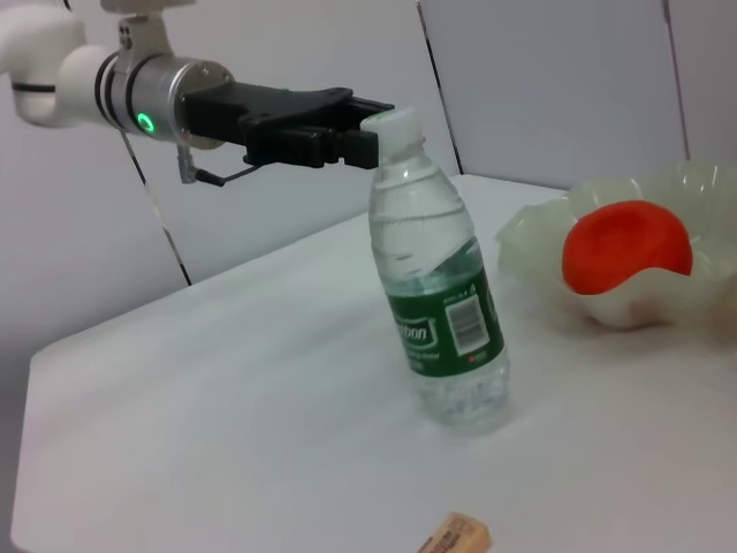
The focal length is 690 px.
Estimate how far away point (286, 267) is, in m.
0.841
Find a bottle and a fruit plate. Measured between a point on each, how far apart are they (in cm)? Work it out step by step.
Bottle: pixel (423, 239), depth ~ 37.9 cm
Fruit plate: pixel (699, 192), depth ~ 56.8 cm
Gap in the image plane ~ 24.0 cm
Depth gap = 56.8 - 37.9 = 18.9 cm
Distance = sqrt(gap in the image plane**2 + depth gap**2) = sqrt(24.0**2 + 18.9**2) = 30.5 cm
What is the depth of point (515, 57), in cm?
78.9
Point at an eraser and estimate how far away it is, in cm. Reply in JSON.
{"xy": [462, 535], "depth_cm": 33.0}
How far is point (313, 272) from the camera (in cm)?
79.7
